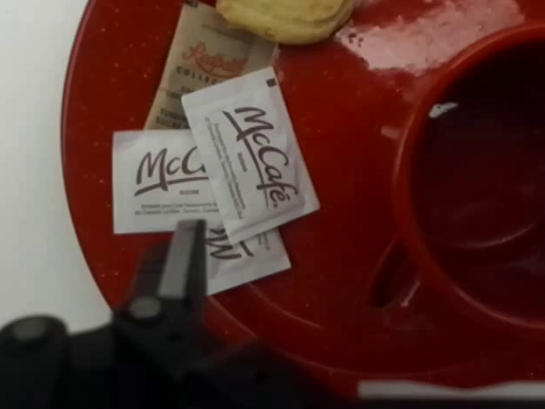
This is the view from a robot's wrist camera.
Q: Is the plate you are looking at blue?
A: No, it's red.
Q: Give me the range from the camera to the dish near (x=349, y=149).
A: Roughly 27.1 cm.
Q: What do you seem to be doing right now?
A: I seem to be reaching for the paper packets on the red plate.
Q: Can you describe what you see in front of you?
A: I see a shiny red plate on a white surface, with several paper packets, a red cup and part of a pale yellow item on it. Most of the packets are white with McCafé printed on them, and one is brown. My dark gripper reaches in from the lower left.
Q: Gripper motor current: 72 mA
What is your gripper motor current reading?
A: My gripper motor current is 72 mA.
